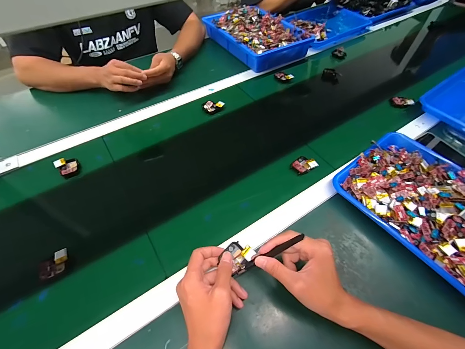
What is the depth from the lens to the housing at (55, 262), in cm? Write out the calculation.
Edge pixels: (40, 278), (68, 253)
Actual span across the view ≈ 6.4 cm
Apparent span = √((68 - 40)² + (278 - 253)²) = 38 px
Focal length ≈ 230 px
Distance = focal length · actual span / apparent span = 230 · 6.4 / 38 = 38.7 cm
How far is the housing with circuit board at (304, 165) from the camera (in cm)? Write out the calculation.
Edge pixels: (294, 170), (314, 159)
Actual span across the view ≈ 5.2 cm
Apparent span = √((314 - 294)² + (170 - 159)²) = 23 px
Distance = focal length · actual span / apparent span = 230 · 5.2 / 23 = 52.0 cm
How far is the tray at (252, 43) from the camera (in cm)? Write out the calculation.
Edge pixels: (202, 19), (315, 39)
Actual span across the view ≈ 41.8 cm
Apparent span = √((315 - 202)² + (39 - 19)²) = 115 px
Distance = focal length · actual span / apparent span = 230 · 41.8 / 115 = 83.6 cm
